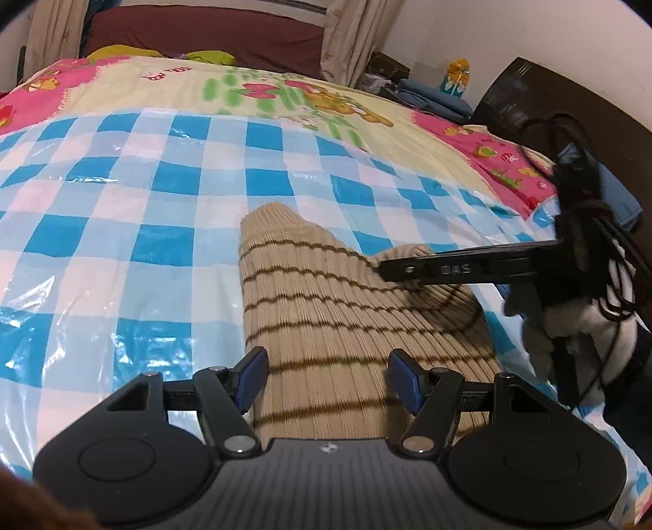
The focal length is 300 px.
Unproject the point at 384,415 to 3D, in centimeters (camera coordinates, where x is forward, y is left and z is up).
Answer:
(14.2, -2.9, -6.8)

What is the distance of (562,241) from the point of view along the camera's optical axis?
142mm

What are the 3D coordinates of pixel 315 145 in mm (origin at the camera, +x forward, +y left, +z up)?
(428, 19, 205)

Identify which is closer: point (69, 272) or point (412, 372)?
point (412, 372)

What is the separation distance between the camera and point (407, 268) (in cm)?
21.2

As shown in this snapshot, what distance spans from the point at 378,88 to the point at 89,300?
1937mm

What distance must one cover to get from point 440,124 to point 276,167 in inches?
36.72

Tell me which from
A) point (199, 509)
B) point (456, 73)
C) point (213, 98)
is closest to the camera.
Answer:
point (199, 509)

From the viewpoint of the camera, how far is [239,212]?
0.982 feet

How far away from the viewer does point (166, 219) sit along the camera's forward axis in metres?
0.258

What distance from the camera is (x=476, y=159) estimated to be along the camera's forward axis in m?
0.808

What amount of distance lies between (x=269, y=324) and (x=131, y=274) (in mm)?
123

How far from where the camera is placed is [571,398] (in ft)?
0.547

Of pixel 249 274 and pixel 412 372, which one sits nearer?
pixel 412 372

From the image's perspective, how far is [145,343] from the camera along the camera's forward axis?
17.2 centimetres

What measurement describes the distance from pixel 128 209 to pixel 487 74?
1.832 metres

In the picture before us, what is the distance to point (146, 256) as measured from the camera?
0.716ft

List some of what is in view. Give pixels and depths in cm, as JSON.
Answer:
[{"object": "cartoon-print quilt", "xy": [285, 94], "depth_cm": 66.9}, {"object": "blue-and-white checked plastic sheet", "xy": [122, 196], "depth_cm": 25.0}, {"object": "dark headboard", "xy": [550, 94], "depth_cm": 85.5}]
